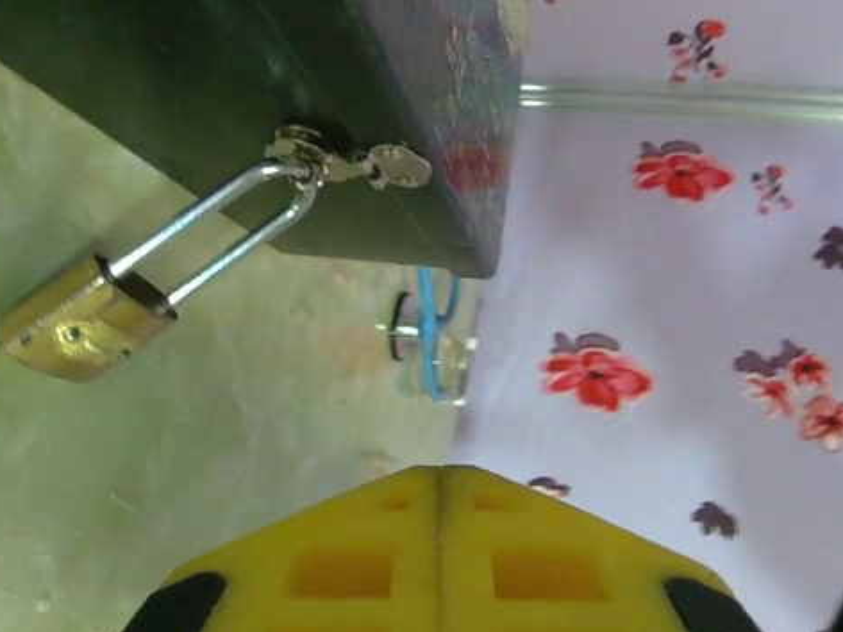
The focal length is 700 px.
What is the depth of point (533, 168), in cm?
90.4
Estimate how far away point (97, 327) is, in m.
0.149
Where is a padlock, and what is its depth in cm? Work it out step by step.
Pixel: (93, 313)
Edge pixels: (26, 362), (309, 164)
Size in pixels = √((309 - 26)² + (362 - 164)²) = 345 px
Physical size ≈ 7.3 cm
Distance = focal length · physical size / size in pixels = 700 · 7.3 / 345 = 14.8 cm
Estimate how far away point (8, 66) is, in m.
0.144
